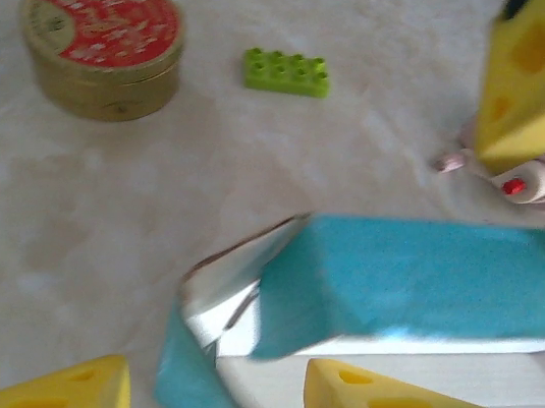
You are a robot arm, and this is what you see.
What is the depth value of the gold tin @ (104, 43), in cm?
Around 23cm.
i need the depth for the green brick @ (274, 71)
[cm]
Around 28cm.
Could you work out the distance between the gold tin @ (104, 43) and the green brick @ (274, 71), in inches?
Around 5in.
